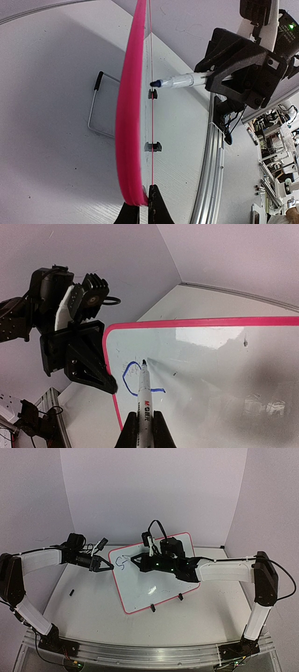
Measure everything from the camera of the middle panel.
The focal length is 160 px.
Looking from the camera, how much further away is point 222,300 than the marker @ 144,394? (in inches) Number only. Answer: 15
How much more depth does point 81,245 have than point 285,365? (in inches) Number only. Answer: 15
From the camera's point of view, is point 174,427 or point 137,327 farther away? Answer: point 137,327
